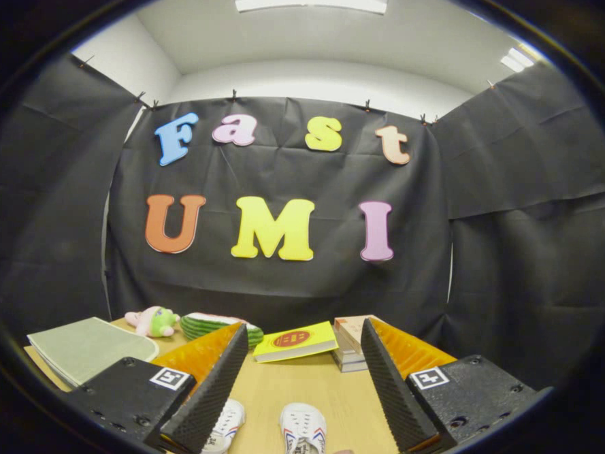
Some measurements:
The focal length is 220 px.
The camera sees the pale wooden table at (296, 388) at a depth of 40.2 centimetres.
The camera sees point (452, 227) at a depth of 87.5 centimetres.
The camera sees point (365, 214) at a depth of 89.8 centimetres.
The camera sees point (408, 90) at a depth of 107.3 centimetres.
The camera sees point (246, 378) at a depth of 44.0 centimetres.
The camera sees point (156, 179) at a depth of 88.0 centimetres.
